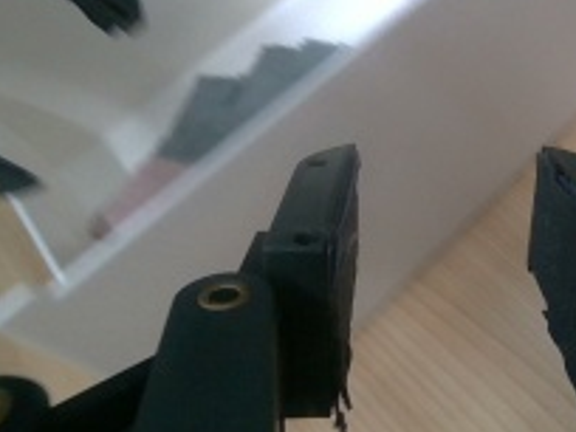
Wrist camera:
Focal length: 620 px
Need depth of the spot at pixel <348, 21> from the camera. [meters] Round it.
0.38 m

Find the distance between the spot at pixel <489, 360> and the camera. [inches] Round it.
10 in

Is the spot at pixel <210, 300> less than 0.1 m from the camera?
Yes

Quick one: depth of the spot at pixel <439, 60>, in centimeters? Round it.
20 cm

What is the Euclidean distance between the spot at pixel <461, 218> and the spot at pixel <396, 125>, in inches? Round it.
4 in

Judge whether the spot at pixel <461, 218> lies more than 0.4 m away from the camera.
No

